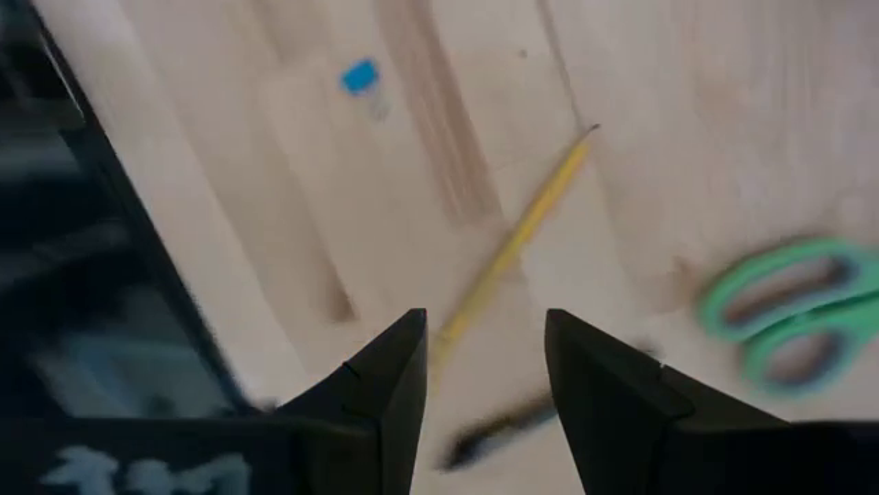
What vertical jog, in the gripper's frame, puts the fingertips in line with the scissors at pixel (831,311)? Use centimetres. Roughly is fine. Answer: Down: 4 cm
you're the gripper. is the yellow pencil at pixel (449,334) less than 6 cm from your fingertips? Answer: No
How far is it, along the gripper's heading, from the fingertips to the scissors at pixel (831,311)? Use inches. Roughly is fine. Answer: Approx. 3 in
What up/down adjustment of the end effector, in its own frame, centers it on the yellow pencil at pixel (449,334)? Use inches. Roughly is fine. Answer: Down: 3 in
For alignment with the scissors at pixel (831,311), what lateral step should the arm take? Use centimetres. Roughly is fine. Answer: Right: 17 cm
